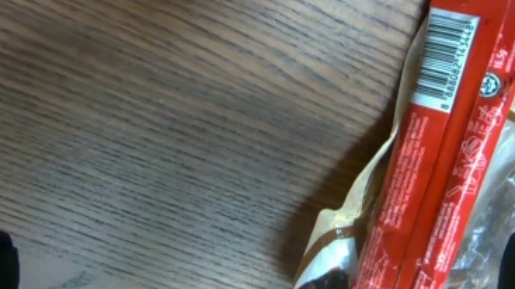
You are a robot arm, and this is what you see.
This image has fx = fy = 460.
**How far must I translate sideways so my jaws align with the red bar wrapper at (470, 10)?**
For the red bar wrapper at (470, 10): 71 millimetres right.

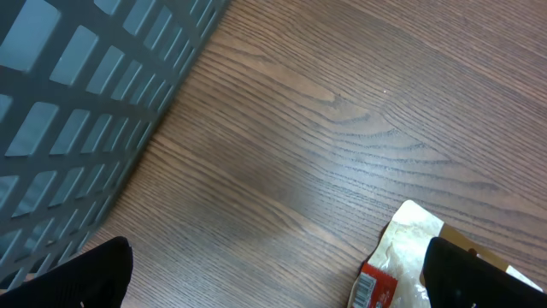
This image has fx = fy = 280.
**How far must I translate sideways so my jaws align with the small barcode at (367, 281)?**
For the small barcode at (367, 281): 90 millimetres right.

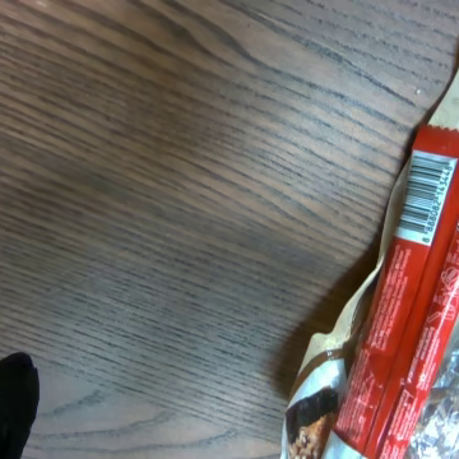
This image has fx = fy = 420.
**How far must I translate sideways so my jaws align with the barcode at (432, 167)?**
For the barcode at (432, 167): 66 millimetres right.

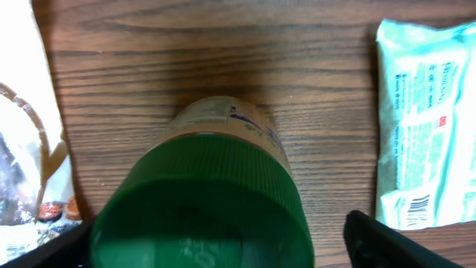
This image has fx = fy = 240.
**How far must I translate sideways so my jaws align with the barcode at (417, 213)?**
For the barcode at (417, 213): 108 millimetres right.

